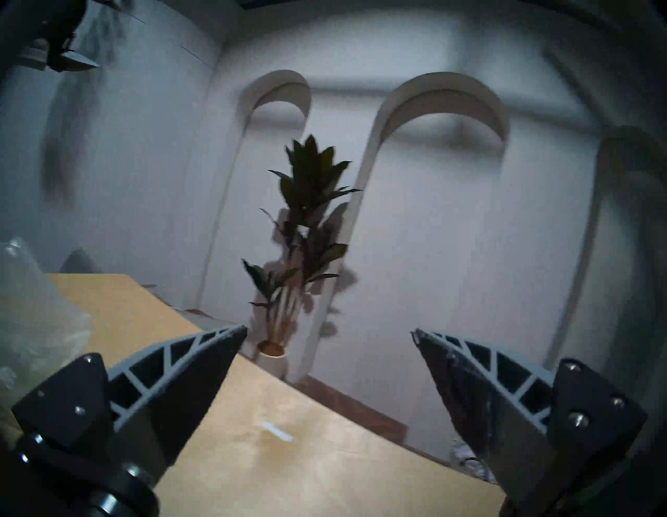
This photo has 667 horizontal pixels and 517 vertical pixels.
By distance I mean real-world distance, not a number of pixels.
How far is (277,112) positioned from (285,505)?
2407 mm

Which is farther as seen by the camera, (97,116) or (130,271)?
(130,271)

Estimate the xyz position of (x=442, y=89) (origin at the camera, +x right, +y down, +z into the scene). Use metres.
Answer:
(0.747, -1.119, 1.536)

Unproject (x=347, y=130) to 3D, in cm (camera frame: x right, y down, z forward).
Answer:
(11.5, -83.1, 160.7)

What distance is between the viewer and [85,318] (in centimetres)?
41.1

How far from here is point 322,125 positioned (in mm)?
1684

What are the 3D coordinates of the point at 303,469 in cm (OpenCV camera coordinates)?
(-3.2, 26.1, 27.9)

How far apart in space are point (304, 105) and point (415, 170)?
1064mm

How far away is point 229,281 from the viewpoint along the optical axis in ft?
7.13

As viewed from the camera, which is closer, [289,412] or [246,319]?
[289,412]

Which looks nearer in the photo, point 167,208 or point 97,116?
point 97,116

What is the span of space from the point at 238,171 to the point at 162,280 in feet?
4.14

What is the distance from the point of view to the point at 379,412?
1616 mm

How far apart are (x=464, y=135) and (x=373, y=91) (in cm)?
64.6

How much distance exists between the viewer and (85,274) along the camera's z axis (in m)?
0.58

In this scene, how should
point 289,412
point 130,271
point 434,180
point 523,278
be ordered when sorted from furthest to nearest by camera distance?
point 130,271, point 434,180, point 523,278, point 289,412

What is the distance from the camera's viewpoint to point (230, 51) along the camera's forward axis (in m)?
2.10

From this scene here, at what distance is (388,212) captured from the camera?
5.462 ft

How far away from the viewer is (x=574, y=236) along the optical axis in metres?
1.08

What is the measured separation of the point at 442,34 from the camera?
53.78 inches

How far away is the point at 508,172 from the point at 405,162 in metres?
0.63

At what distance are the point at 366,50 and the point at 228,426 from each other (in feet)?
6.94

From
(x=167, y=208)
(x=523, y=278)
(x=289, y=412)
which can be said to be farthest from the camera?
(x=167, y=208)
